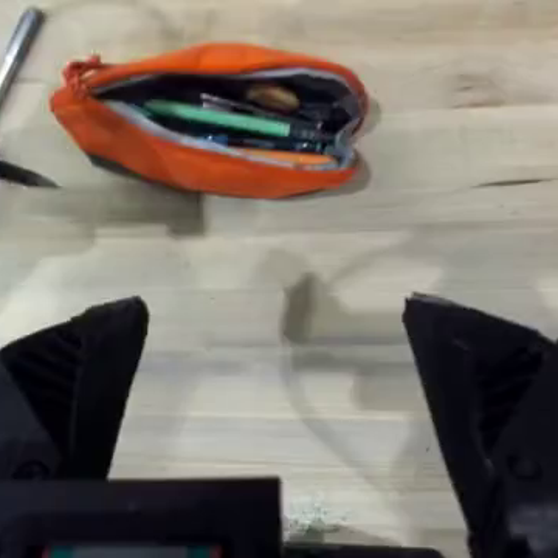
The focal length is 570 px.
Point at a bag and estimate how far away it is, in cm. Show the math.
Position in the image: (225, 118)
Edge pixels: (51, 100), (353, 132)
Size in pixels = √((353 − 51)² + (132 − 100)²) = 304 px
True size ≈ 21.4 cm
Distance from the camera = focal length × true size ÷ size in pixels = 570 × 21.4 ÷ 304 = 40.1 cm
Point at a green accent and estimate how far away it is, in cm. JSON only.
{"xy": [267, 126], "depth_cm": 41.5}
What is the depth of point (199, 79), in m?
0.409
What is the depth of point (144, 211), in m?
0.466
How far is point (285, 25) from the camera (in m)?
0.448
